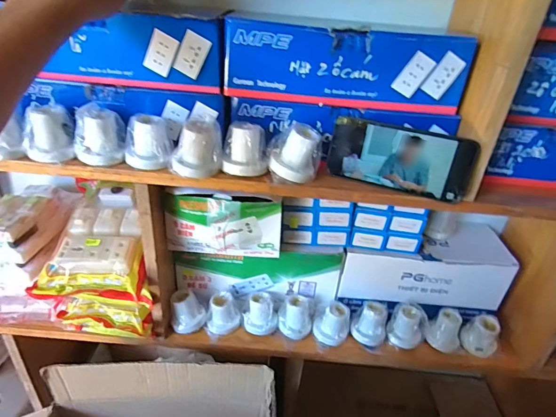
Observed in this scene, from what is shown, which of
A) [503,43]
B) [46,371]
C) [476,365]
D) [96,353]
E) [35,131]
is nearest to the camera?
[503,43]

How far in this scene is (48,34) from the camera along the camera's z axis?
0.286 metres

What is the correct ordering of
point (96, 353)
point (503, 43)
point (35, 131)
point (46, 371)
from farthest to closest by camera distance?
point (96, 353)
point (46, 371)
point (35, 131)
point (503, 43)

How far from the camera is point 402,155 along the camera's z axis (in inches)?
17.55

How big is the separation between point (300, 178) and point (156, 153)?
0.177 meters

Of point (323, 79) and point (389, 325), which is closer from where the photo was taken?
point (323, 79)

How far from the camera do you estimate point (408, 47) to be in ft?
1.369

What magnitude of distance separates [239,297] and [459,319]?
1.214ft

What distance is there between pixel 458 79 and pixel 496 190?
6.40 inches

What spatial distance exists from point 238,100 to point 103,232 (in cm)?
29.1

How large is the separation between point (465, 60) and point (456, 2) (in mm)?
148

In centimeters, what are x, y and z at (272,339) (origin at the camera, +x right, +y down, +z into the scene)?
(-1.0, 21.9, 61.9)

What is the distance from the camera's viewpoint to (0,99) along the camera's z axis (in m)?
0.256

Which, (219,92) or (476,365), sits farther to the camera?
(476,365)

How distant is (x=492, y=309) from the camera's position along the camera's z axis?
25.34 inches

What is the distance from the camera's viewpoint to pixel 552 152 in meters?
0.477

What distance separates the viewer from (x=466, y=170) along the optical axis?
42.7 centimetres

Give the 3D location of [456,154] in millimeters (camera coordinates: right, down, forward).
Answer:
(206, -63, 426)

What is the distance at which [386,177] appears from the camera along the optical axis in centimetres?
45.8

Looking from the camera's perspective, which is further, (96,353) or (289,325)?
(96,353)

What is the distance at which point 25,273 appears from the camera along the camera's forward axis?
22.39 inches

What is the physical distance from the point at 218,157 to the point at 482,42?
337 mm

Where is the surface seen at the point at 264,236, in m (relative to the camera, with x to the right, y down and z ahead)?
(-0.021, 0.042, 0.550)
